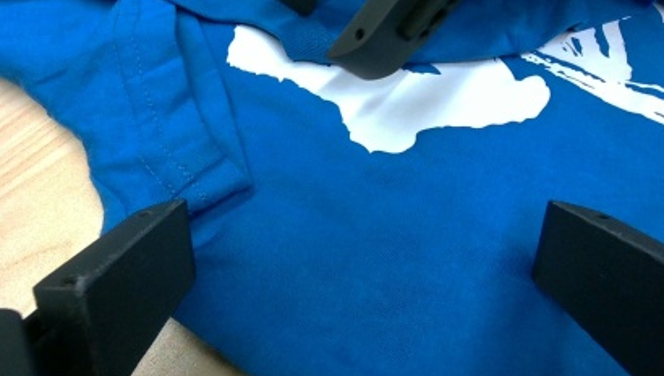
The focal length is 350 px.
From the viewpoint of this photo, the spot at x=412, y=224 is 0.100m away.
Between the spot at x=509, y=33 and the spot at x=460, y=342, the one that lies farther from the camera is the spot at x=509, y=33.
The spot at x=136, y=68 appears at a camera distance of 0.112m.
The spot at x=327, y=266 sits 0.093m from the camera.
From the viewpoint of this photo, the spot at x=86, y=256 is 0.056m away.
